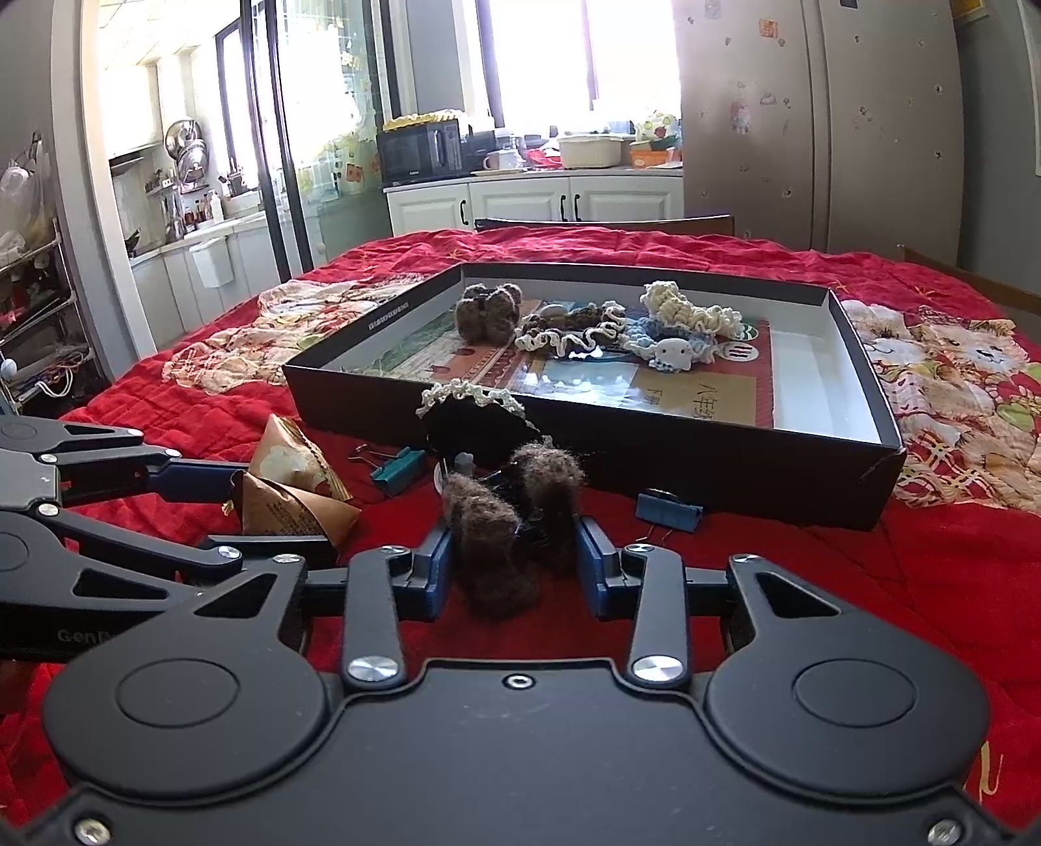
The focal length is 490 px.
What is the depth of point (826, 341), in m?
0.289
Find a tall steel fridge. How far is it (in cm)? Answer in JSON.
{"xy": [825, 130], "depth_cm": 97.1}
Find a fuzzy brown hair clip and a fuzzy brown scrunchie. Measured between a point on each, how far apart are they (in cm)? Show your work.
Fuzzy brown hair clip: at (486, 315), depth ≈ 33.1 cm
Fuzzy brown scrunchie: at (500, 586), depth ≈ 12.8 cm
Offset in the image plane ≈ 11.5 cm
Depth offset = 33.1 - 12.8 = 20.3 cm
Distance = sqrt(offset in the image plane^2 + depth offset^2) = sqrt(11.5^2 + 20.3^2) = 23.3 cm
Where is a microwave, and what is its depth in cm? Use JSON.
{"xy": [424, 151], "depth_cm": 189.4}
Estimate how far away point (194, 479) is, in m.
0.176
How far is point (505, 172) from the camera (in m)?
1.799
